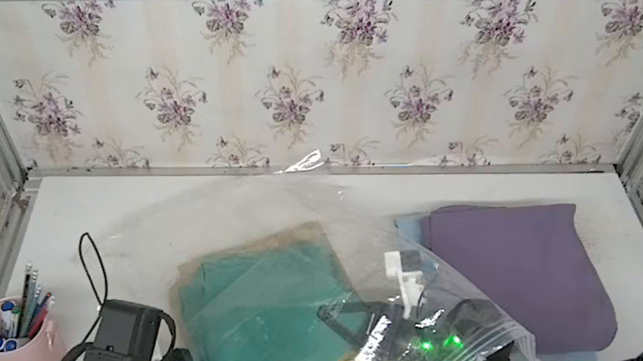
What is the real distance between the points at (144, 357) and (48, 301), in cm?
25.5
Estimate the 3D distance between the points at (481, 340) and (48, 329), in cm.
58.0
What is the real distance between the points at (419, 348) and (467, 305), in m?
0.08
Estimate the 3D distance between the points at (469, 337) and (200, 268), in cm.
44.8
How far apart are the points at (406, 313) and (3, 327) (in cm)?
55.7
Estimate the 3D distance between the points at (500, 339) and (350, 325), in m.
0.20
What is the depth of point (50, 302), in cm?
85.7
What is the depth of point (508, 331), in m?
0.68
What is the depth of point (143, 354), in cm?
67.5
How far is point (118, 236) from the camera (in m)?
1.10
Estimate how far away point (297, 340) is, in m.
0.80
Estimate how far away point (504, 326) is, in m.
0.69
